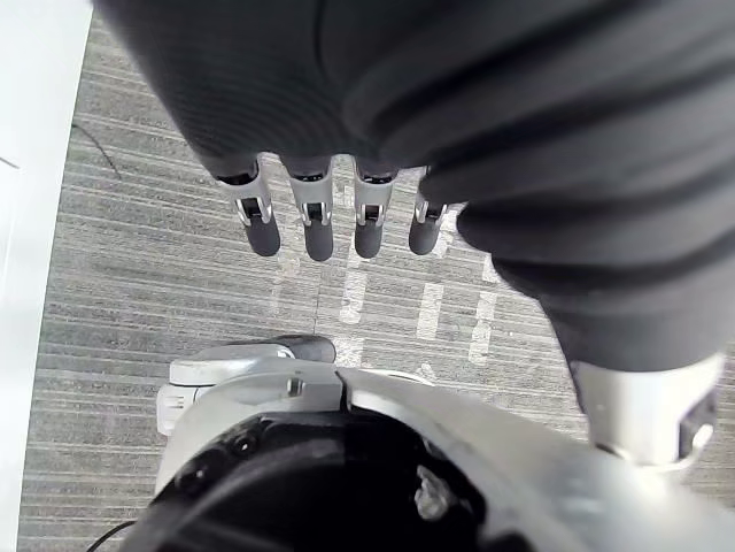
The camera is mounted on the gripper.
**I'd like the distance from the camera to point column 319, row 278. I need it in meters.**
Approximately 0.623 m.

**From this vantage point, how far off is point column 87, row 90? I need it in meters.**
Close to 0.547 m.

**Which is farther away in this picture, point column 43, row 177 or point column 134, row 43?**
Point column 43, row 177 is further.

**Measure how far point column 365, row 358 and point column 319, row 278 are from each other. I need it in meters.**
I get 0.169 m.

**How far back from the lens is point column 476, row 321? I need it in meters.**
Point column 476, row 321 sits about 0.687 m away.

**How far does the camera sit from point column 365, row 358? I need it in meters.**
Close to 0.639 m.

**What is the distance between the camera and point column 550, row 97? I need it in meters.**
About 0.046 m.

